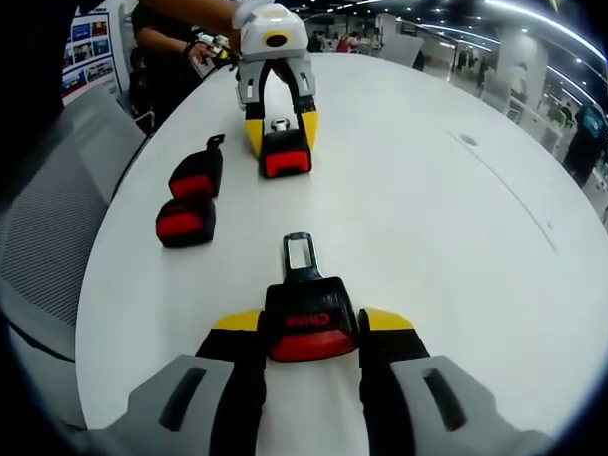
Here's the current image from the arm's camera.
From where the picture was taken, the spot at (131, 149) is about 329 mm away.
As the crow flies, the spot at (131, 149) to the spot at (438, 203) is 567 mm.
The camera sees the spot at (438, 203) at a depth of 196 mm.
